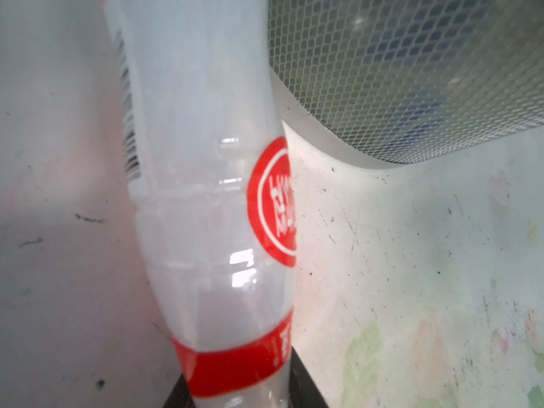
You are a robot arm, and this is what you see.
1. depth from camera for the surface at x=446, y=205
Approximately 205 millimeters
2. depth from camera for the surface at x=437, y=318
Approximately 179 millimeters
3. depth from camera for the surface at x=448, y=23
Approximately 79 millimeters
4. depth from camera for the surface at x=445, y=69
Approximately 88 millimeters
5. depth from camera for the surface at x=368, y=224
Approximately 159 millimeters
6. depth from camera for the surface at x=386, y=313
Approximately 154 millimeters
